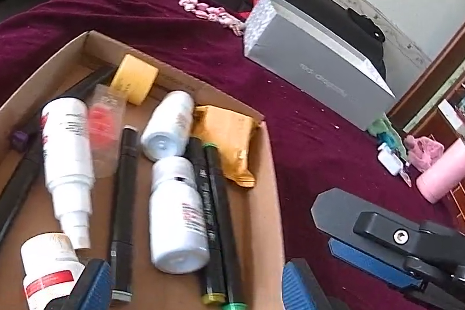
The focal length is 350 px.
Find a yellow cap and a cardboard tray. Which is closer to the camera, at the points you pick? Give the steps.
Yellow cap: pixel (136, 79), depth ≈ 28.7 cm
Cardboard tray: pixel (269, 277), depth ≈ 22.8 cm
Comparison: 22.8 < 28.7
Answer: cardboard tray
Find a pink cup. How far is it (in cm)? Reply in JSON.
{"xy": [448, 172], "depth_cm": 55.8}
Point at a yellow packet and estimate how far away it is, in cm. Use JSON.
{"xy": [232, 141], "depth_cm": 30.5}
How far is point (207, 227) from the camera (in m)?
0.234
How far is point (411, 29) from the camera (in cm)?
157.4
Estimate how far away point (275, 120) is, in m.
0.447
